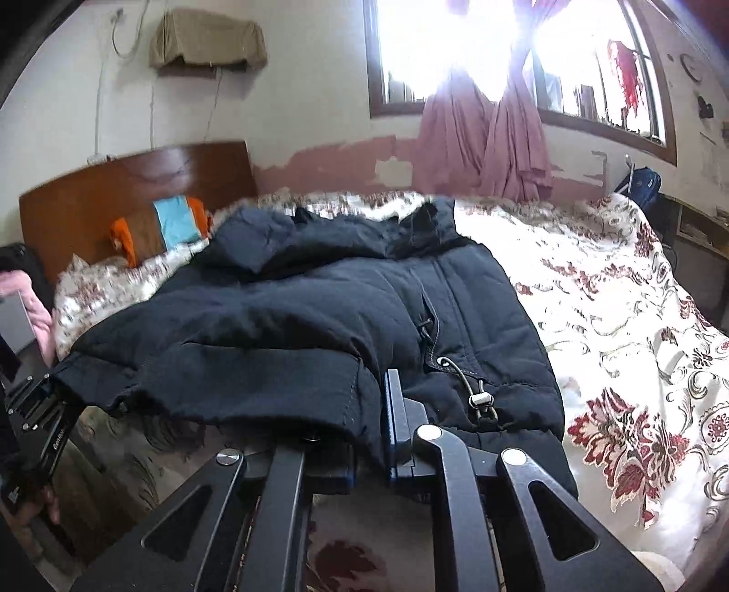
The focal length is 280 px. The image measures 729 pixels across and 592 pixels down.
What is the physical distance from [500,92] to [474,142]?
0.343m

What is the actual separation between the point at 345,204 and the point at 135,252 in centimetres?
89.9

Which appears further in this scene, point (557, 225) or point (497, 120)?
point (497, 120)

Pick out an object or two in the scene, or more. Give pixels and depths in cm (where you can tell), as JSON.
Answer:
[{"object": "floral quilt", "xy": [614, 295]}, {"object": "blue bag", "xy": [642, 181]}, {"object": "toggle", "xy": [481, 400], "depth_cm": 14.7}]

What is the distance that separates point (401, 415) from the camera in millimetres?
86

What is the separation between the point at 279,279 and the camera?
0.393m

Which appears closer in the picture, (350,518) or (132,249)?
(350,518)

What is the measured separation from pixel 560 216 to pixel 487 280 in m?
0.988

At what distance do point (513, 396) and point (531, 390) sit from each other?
0.64 inches

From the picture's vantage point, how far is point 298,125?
139.1cm

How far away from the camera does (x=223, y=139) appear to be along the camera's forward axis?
1362mm

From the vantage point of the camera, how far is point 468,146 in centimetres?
108.1

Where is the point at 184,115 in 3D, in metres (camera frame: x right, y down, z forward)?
(-1.031, -1.093, 1.061)

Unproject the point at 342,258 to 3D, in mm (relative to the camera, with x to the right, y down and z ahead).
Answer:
(-32, -70, 392)

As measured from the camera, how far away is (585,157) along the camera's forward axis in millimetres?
886

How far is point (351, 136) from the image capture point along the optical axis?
132.7cm

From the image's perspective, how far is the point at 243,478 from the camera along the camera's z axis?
0.199 ft

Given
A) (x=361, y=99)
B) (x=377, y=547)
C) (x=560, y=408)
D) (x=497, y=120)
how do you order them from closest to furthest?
1. (x=377, y=547)
2. (x=560, y=408)
3. (x=497, y=120)
4. (x=361, y=99)
